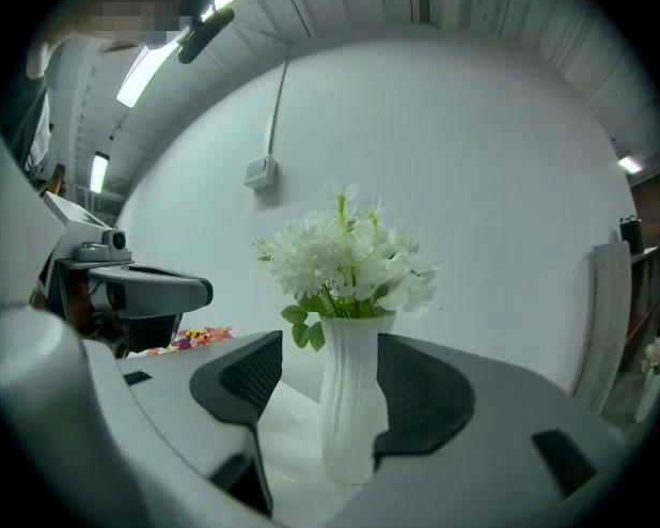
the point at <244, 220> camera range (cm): 46.5
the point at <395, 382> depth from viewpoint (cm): 7.2
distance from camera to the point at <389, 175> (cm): 33.9
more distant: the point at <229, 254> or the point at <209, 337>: point at <229, 254>
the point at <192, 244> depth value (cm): 56.4
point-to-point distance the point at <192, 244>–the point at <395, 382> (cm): 80.1
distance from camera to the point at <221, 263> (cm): 49.2
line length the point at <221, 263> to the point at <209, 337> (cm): 33.7
